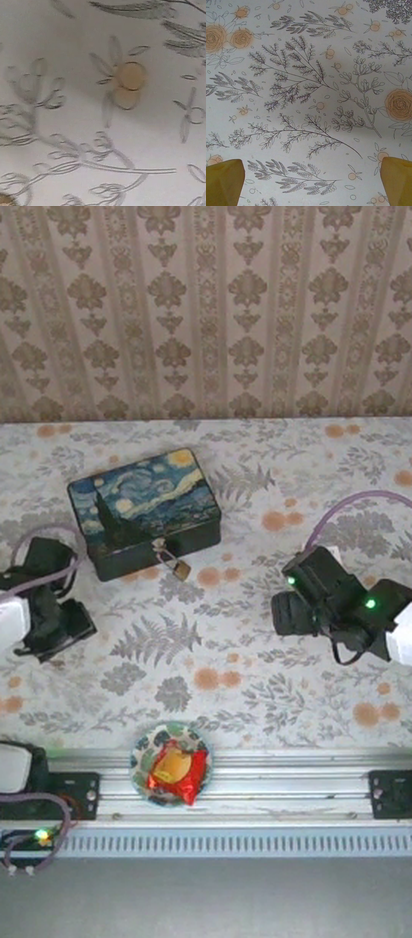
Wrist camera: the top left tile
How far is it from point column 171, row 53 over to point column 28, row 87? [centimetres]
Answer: Roughly 5.2 cm in a straight line.
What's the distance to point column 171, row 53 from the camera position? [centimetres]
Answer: Maybe 11.9 cm.
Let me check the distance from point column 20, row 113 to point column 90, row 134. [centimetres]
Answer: ~2.6 cm
